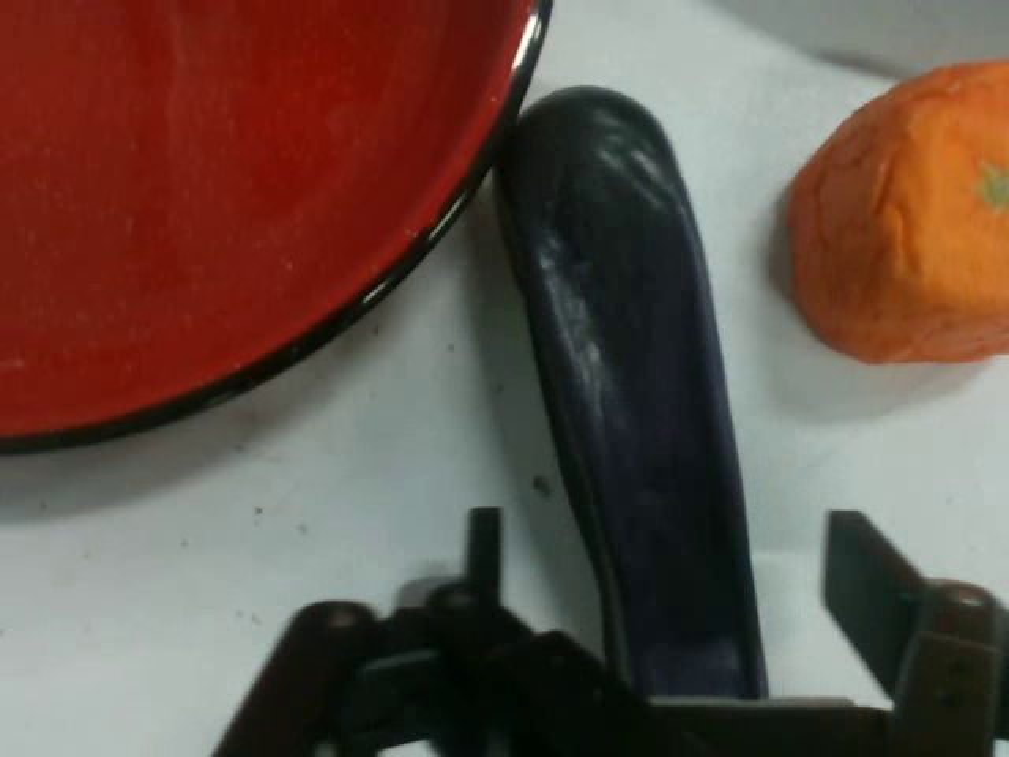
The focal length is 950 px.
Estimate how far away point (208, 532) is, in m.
0.23
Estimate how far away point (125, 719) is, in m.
0.22
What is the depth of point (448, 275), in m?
0.23
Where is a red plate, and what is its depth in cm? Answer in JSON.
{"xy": [229, 172], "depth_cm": 22.8}
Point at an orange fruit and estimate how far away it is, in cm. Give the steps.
Location: (899, 213)
Endpoints: (899, 85), (899, 360)
Size in pixels = 360 - 85 = 275 px
True size ≈ 5.6 cm
Distance = focal length × true size / size in pixels = 950 × 5.6 / 275 = 19.3 cm
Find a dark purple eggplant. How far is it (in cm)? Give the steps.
Location: (596, 220)
Endpoints: (551, 420), (724, 378)
Size in pixels = √((724 - 551)² + (420 - 378)²) = 178 px
True size ≈ 3.7 cm
Distance = focal length × true size / size in pixels = 950 × 3.7 / 178 = 19.7 cm
